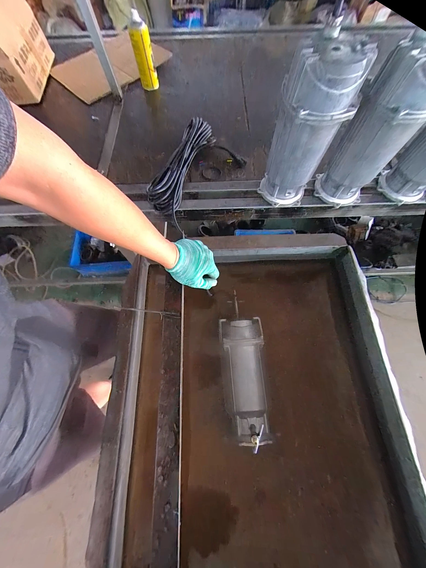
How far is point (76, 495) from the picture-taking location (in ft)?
3.413

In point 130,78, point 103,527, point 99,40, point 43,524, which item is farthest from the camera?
point 43,524

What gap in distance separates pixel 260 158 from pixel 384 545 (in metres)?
0.968

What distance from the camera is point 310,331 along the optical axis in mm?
545

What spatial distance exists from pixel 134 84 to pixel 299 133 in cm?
85.9

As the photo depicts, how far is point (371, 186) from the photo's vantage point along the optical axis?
0.619 metres

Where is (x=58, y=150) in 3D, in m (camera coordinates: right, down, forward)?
(-0.158, -0.137, 0.205)

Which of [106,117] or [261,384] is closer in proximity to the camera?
[261,384]

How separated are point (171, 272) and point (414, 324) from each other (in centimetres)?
160.5

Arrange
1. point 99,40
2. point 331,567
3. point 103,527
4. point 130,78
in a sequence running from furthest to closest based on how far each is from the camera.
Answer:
point 130,78 → point 99,40 → point 331,567 → point 103,527

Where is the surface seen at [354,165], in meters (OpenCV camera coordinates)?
(0.333, -0.279, 0.471)

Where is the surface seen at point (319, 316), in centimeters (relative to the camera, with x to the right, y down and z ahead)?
(28.8, 8.8, 54.3)

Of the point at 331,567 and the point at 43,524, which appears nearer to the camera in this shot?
the point at 331,567

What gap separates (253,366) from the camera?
0.520 meters

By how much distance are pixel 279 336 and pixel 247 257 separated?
0.803ft

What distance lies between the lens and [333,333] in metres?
0.519

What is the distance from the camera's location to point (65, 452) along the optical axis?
450 millimetres

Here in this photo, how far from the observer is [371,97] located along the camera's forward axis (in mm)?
386

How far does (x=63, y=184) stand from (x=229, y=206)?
44.2cm

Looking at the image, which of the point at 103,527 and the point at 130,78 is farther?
the point at 130,78

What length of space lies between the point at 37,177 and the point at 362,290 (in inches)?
25.21

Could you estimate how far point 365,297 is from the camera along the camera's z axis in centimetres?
49.4

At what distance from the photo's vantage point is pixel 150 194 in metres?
0.545
